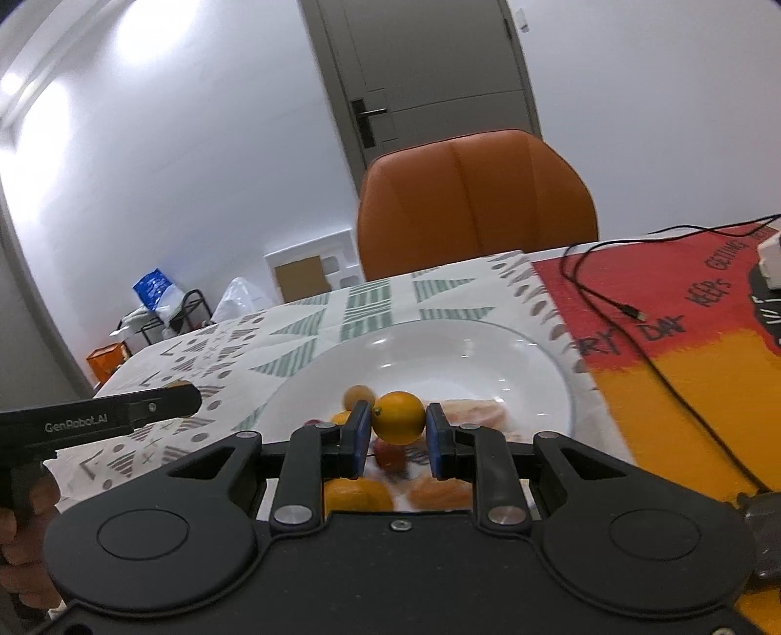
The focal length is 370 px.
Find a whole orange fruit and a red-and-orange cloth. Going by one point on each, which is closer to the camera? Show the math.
Whole orange fruit: at (400, 413), depth: about 12.4 cm
Red-and-orange cloth: at (711, 327), depth: about 24.0 cm
Comparison: 12.4 < 24.0
Closer: whole orange fruit
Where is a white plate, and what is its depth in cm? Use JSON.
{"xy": [438, 360], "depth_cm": 27.6}
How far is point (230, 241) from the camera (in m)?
1.680
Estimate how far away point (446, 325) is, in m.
0.284
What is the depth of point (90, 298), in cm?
179.9
